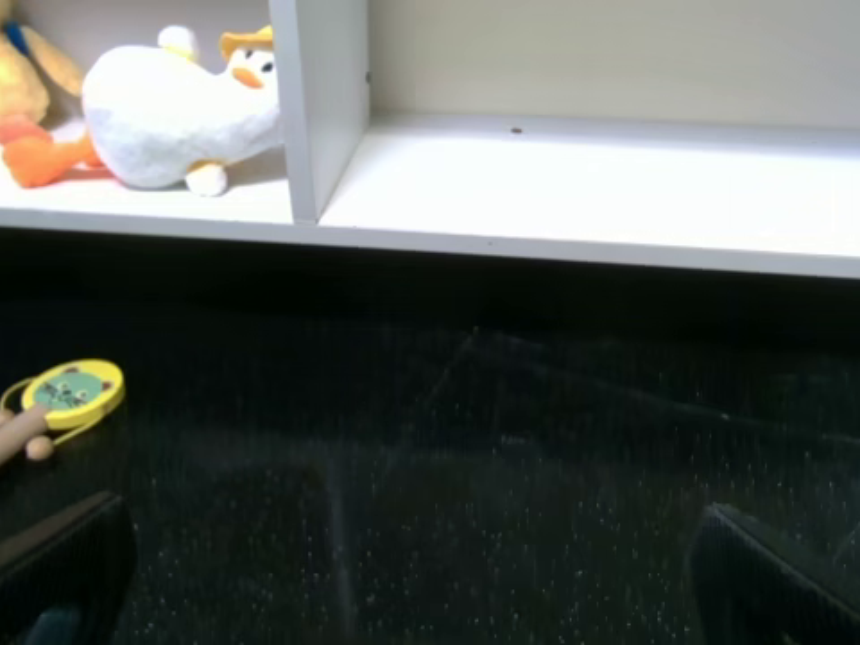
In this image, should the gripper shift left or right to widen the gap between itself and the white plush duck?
right

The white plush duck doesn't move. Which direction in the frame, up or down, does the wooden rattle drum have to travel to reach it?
up

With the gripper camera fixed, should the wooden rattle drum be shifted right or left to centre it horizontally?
right

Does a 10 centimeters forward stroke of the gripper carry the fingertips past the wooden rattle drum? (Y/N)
N

